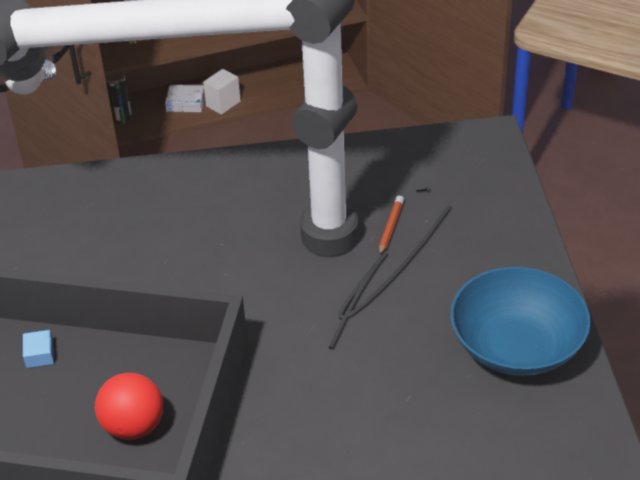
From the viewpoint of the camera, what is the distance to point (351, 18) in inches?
125.38

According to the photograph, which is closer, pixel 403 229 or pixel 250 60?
pixel 403 229

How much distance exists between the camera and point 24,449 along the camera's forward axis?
1406 millimetres

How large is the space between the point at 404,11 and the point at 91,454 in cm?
189.2

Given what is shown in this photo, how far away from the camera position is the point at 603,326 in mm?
2742

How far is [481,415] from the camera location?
1.422m

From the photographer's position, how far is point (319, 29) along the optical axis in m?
1.373

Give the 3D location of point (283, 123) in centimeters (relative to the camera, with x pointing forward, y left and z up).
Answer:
(326.7, 9.2, 29.2)

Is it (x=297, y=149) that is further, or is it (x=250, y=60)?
(x=250, y=60)

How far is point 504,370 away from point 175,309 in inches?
14.77

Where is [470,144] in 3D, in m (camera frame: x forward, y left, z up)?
(1.751, -0.202, 0.128)

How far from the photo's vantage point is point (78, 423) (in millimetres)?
1429

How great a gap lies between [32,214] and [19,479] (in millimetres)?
456

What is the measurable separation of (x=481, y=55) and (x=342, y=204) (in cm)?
144.0

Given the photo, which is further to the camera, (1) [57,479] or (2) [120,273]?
(2) [120,273]

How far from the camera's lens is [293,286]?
61.90 inches

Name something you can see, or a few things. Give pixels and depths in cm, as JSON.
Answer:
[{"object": "bowl", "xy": [520, 320], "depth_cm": 151.4}]

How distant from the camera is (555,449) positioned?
4.546 feet
